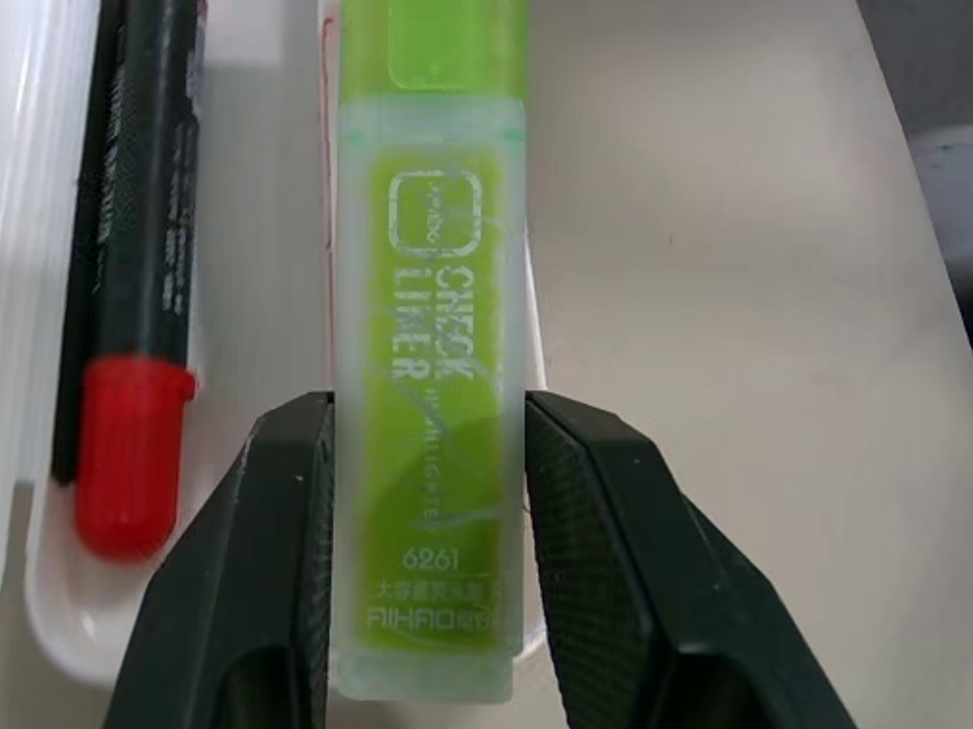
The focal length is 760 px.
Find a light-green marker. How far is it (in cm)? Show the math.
Location: (435, 282)
Edge pixels: (335, 298), (525, 299)
Size in the image = sqrt((525 - 335)^2 + (299 - 298)^2) = 190 px
Actual size ≈ 2.4 cm
Distance = focal length * actual size / size in the image = 760 * 2.4 / 190 = 9.6 cm
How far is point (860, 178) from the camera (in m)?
0.176
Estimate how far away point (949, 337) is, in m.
0.163
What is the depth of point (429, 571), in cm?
9.5
